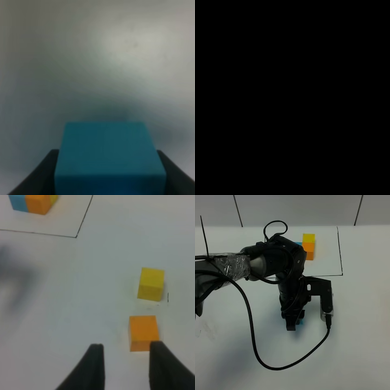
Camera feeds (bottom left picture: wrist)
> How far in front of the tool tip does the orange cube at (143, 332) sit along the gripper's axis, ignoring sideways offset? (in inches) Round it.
8 inches
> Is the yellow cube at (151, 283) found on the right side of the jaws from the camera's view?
yes
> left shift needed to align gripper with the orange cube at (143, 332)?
no
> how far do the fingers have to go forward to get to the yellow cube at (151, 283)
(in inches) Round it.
11 inches
